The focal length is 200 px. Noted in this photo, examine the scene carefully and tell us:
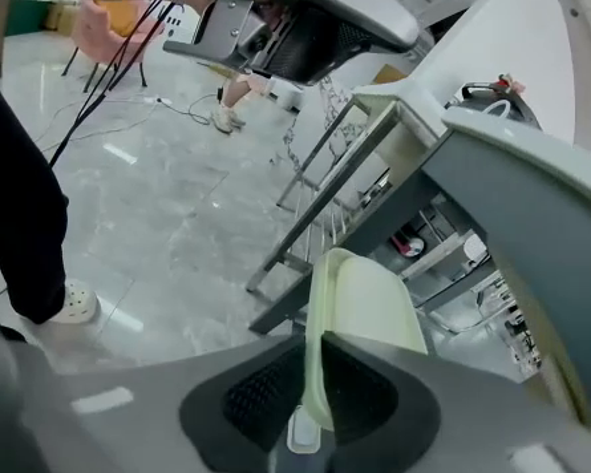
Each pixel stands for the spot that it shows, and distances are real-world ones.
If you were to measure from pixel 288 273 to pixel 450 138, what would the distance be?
0.752 m

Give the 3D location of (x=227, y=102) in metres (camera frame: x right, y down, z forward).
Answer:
(-0.602, -1.146, 1.522)

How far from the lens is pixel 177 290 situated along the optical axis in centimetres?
56.7

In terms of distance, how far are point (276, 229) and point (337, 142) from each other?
860 mm

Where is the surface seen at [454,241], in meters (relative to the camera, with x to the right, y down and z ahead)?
(0.479, 0.015, 0.501)

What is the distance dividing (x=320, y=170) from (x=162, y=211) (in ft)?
3.793

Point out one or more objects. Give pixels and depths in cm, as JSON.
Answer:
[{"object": "box", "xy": [363, 302], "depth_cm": 13.4}]

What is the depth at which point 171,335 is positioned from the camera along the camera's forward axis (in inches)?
18.85

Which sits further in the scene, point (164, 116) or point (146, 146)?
point (164, 116)

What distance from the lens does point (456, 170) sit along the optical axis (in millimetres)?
187

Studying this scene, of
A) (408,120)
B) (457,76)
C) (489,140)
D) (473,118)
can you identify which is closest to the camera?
(489,140)

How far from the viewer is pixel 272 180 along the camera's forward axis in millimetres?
1356

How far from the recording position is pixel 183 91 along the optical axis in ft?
5.370

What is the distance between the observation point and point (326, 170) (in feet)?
4.975

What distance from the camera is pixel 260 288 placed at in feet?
2.418

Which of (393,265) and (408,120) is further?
(393,265)

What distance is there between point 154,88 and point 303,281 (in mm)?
2117

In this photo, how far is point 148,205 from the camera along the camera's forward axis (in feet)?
2.280
